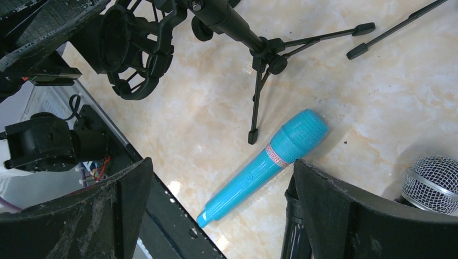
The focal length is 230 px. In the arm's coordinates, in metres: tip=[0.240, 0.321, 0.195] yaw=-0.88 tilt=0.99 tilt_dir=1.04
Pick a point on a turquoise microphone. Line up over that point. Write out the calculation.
Turquoise microphone: pixel (301, 134)
Going straight down, the gripper lands at: (279, 152)
Offset right in the picture ≈ 0.025 m
Offset up in the picture ≈ 0.021 m
Picture right, in the arm's axes = (cos(yaw), sin(yaw)) = (cos(-0.88), sin(-0.88)) = (0.637, -0.771)
Picture up, in the arm's axes = (-sin(yaw), cos(yaw)) = (0.771, 0.637)
Move = offset right × picture right + offset up × picture up = 0.025 × (0.637, -0.771) + 0.021 × (0.771, 0.637) = (0.032, -0.006) m
Goal = tip + move = (0.240, 0.321) + (0.032, -0.006) = (0.272, 0.315) m
Distance to move = √(0.032² + (-0.006)²) = 0.033 m
Lined up before the move (within 0.02 m)? 0.033 ≥ 0.02, so no
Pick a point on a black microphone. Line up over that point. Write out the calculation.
Black microphone: pixel (296, 249)
Going straight down, the gripper lands at: (279, 152)
Offset right in the picture ≈ 0.018 m
Offset up in the picture ≈ -0.113 m
Picture right, in the arm's axes = (cos(yaw), sin(yaw)) = (cos(-0.88), sin(-0.88)) = (0.637, -0.771)
Picture up, in the arm's axes = (-sin(yaw), cos(yaw)) = (0.771, 0.637)
Move = offset right × picture right + offset up × picture up = 0.018 × (0.637, -0.771) + (-0.113) × (0.771, 0.637) = (-0.076, -0.086) m
Goal = tip + move = (0.240, 0.321) + (-0.076, -0.086) = (0.164, 0.235) m
Distance to move = √((-0.076)² + (-0.086)²) = 0.115 m
Lined up before the move (within 0.02 m)? 0.115 ≥ 0.02, so no
